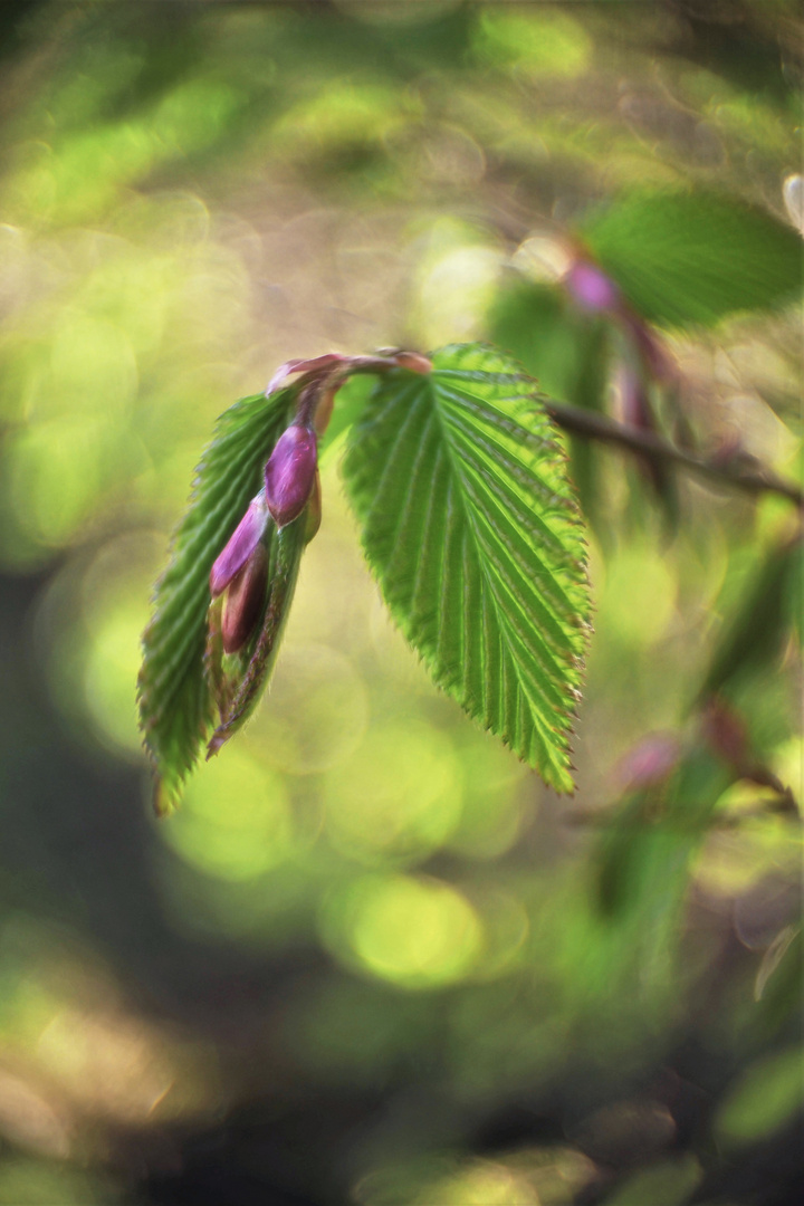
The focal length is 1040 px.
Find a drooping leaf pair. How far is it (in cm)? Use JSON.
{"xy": [419, 541], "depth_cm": 10.1}
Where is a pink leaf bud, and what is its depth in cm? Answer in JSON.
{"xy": [243, 601], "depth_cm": 9.2}
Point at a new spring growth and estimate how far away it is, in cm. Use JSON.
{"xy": [285, 504], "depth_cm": 9.1}
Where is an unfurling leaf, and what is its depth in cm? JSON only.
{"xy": [479, 544], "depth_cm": 10.2}
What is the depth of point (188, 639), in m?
0.11
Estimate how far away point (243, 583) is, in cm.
9.3
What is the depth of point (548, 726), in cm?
9.3
